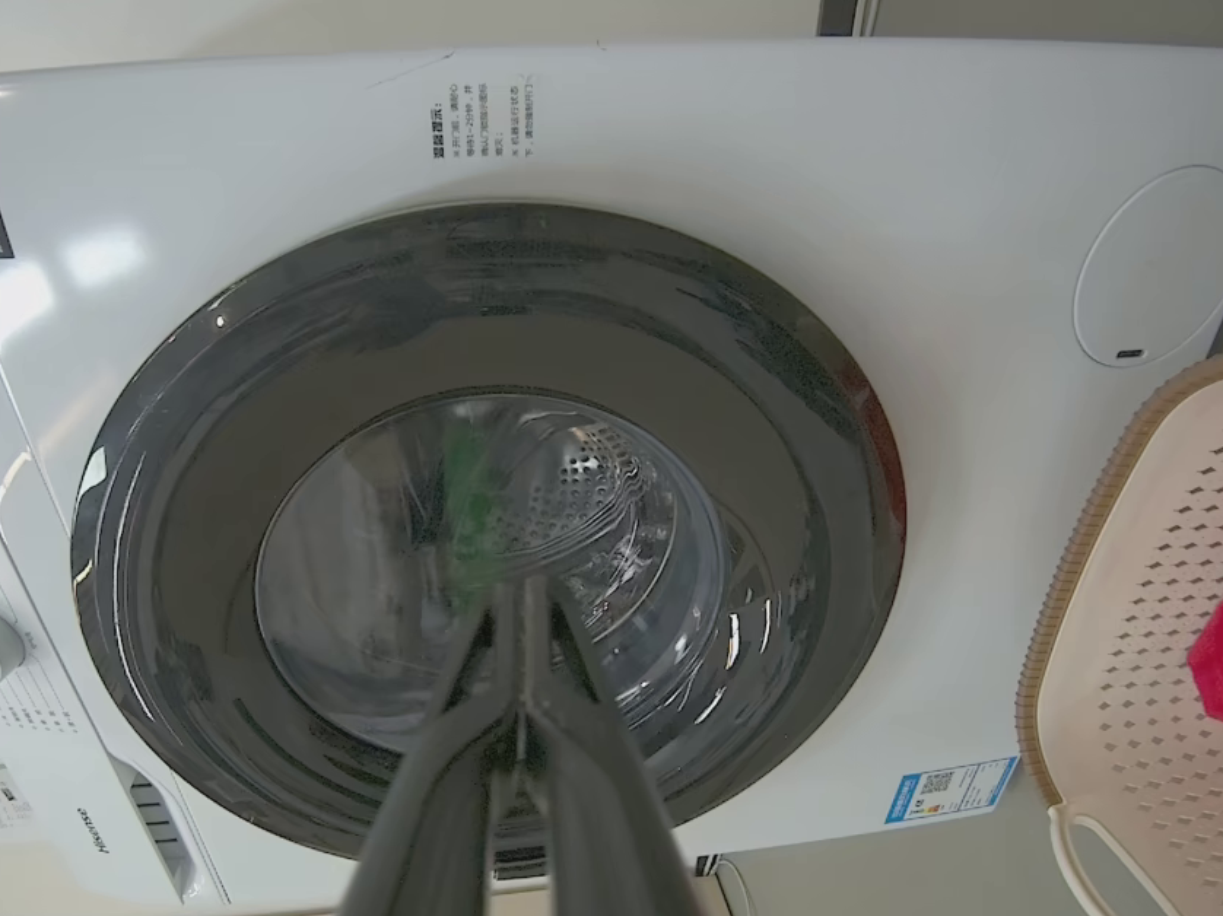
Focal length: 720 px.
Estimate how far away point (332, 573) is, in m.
0.50
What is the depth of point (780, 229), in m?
0.40
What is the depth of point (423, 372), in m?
0.39
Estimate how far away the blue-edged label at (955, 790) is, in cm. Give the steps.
Real span ≈ 11.8 cm
Edges: (893, 801), (1008, 781)
Apparent span = √((1008 − 893)² + (801 − 781)²) = 117 px
Distance = focal length × real span / apparent span = 720 × 11.8 / 117 = 72.6 cm
